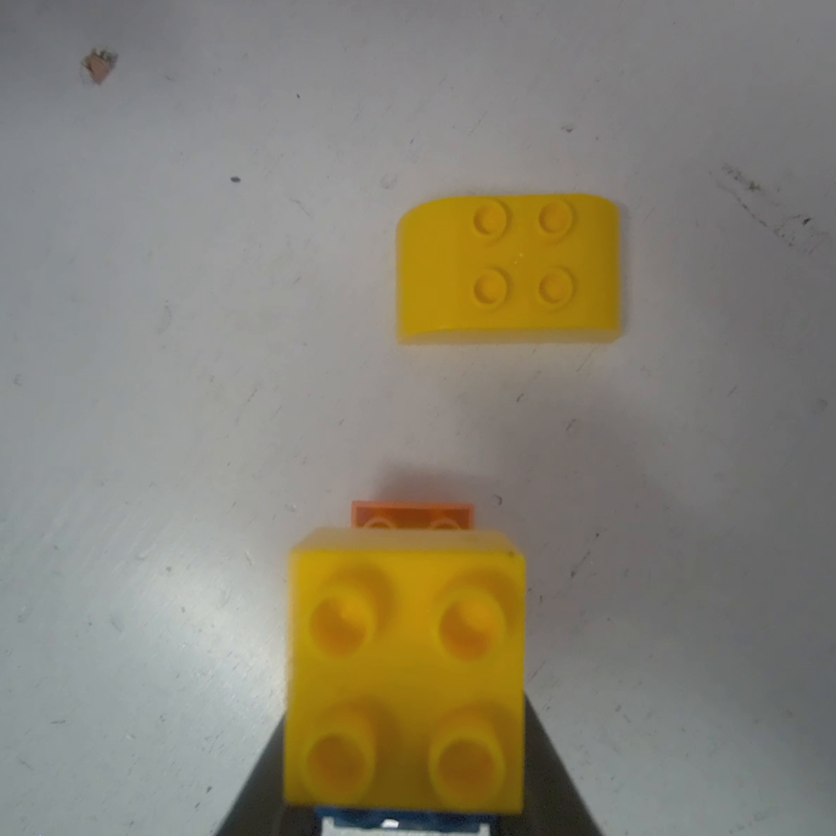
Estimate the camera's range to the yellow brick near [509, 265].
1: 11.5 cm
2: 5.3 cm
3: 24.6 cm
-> 1
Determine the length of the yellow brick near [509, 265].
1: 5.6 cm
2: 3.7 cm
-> 1
